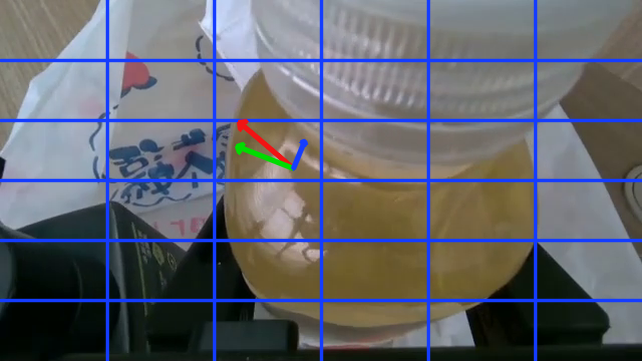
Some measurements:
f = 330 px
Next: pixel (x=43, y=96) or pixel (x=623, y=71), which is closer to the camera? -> pixel (x=43, y=96)
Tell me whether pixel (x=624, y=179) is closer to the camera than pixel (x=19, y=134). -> no
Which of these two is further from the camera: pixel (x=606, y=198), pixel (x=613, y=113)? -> pixel (x=613, y=113)
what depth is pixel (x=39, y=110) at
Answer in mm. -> 155 mm
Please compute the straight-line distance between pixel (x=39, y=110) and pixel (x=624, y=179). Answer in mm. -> 338 mm
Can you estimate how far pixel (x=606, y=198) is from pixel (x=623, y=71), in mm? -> 111 mm
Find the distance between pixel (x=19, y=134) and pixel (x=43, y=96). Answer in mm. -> 21 mm
